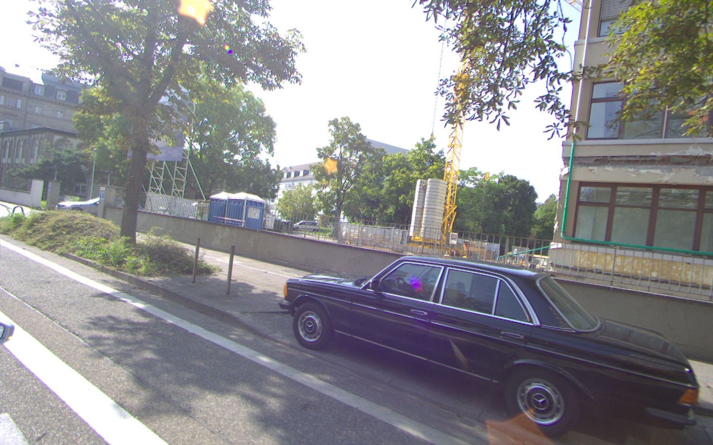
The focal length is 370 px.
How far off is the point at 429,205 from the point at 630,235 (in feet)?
50.0

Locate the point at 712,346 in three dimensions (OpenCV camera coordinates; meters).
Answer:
(6.04, 1.88, 6.25)

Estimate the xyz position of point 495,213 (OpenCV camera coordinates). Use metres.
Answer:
(24.25, -3.18, 64.68)

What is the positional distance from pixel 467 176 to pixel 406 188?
2873 cm

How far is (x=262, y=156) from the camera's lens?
37160mm

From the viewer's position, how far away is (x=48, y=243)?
1010cm

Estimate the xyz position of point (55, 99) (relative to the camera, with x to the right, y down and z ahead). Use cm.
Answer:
(-5125, -2177, 6210)

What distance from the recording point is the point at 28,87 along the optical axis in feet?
199

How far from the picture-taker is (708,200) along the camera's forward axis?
1579 centimetres

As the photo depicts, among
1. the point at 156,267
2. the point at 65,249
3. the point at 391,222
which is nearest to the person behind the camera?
the point at 156,267

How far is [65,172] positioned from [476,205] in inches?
2307

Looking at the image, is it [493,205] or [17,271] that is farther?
[493,205]

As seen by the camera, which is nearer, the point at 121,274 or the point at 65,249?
the point at 121,274

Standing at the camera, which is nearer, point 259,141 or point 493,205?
point 259,141

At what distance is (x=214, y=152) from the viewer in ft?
102

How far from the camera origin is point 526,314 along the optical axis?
3515 mm

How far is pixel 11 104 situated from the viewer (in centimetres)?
5954

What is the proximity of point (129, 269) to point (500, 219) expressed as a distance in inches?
2495

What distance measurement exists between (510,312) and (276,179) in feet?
126

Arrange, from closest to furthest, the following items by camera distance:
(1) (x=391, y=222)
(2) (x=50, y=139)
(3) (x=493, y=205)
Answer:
(2) (x=50, y=139) → (1) (x=391, y=222) → (3) (x=493, y=205)

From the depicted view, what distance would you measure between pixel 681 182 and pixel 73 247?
19940 mm

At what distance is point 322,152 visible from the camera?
144 feet

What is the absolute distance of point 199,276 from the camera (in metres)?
8.37
